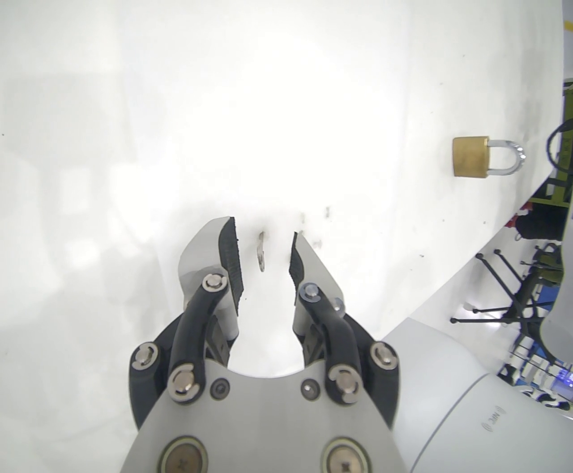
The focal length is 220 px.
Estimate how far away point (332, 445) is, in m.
0.047
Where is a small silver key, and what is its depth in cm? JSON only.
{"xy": [261, 259], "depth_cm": 15.6}
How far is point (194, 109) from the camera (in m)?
0.117
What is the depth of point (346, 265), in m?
0.206
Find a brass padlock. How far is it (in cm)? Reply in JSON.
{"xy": [468, 156], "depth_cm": 21.8}
